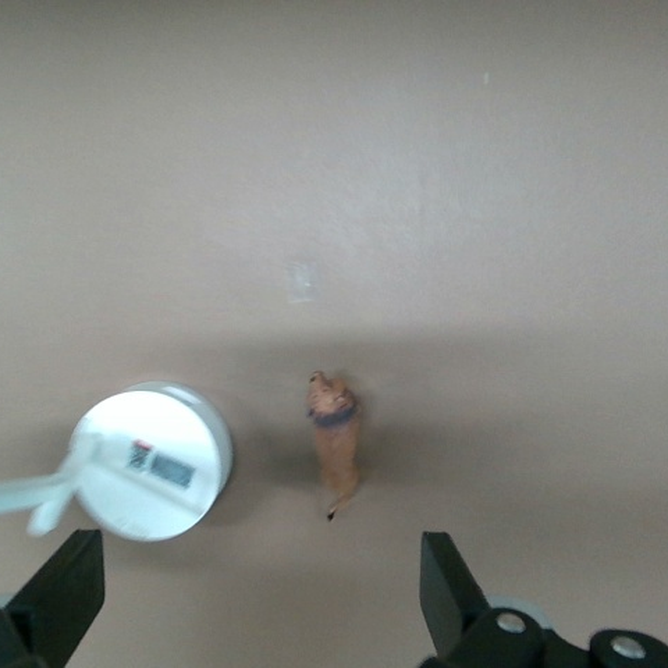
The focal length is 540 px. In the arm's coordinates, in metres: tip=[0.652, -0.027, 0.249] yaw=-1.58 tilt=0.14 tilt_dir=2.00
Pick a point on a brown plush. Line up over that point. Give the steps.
Brown plush: at (336, 411)
Where the gripper would land: (318, 395)
Offset right in the picture ≈ 0.011 m
Offset up in the picture ≈ -0.009 m
Picture right, in the arm's axes = (cos(yaw), sin(yaw)) = (cos(-1.58), sin(-1.58)) = (-0.009, -1.000)
Picture up, in the arm's axes = (-sin(yaw), cos(yaw)) = (1.000, -0.009)
Move = offset right * picture right + offset up * picture up = 0.011 * (-0.009, -1.000) + (-0.009) * (1.000, -0.009) = (-0.009, -0.011) m
Target = tip + move = (0.652, -0.027) + (-0.009, -0.011) = (0.643, -0.038) m
Length of the move = sqrt((-0.009)^2 + (-0.011)^2) = 0.014 m
Lined up already (within 0.02 m)? 0.014 < 0.02, so yes
